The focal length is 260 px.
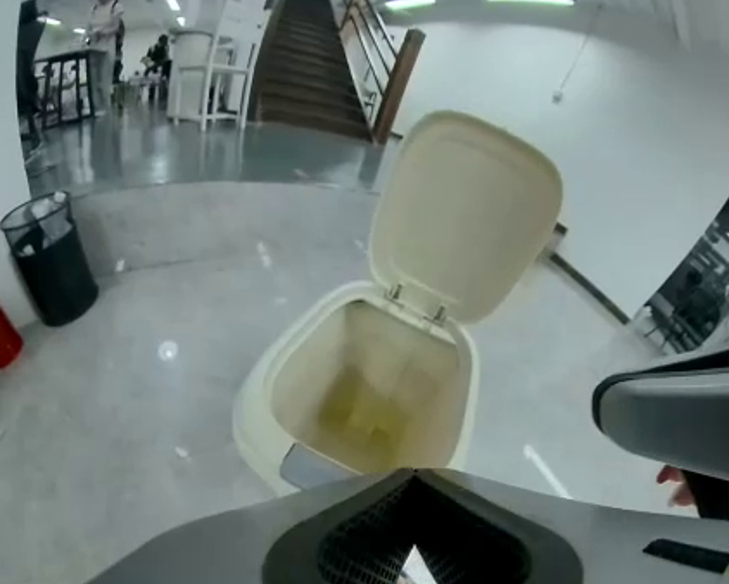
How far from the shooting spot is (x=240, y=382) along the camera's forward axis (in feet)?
2.006

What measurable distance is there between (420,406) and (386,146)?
301.0cm

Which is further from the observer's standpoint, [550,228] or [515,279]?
[515,279]

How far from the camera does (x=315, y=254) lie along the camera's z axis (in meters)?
1.154

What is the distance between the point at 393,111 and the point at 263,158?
2.091 metres

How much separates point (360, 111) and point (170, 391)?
3.401 meters

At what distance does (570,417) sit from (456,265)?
0.954 m

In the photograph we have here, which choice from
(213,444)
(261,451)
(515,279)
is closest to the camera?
(261,451)

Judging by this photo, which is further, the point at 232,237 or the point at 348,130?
the point at 348,130

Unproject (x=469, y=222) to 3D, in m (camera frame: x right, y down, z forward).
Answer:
(0.114, -0.082, 0.279)

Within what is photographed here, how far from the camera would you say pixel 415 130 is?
25.7 centimetres

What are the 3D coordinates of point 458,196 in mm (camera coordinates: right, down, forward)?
(99, -107, 271)

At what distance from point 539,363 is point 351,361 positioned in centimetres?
95.2

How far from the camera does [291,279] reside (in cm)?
98.4

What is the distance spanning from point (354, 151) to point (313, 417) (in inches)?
76.98

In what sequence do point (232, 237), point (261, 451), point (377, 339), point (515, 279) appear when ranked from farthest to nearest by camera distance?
point (232, 237), point (377, 339), point (515, 279), point (261, 451)

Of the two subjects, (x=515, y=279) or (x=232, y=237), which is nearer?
(x=515, y=279)

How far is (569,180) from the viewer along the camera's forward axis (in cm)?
218.0

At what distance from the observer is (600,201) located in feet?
6.331

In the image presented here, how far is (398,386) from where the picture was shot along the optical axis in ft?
1.471

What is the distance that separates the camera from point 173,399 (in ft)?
1.742

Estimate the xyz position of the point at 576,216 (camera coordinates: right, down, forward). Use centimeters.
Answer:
(209.9, -86.8, 215.4)

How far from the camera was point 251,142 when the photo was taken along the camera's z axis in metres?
1.434
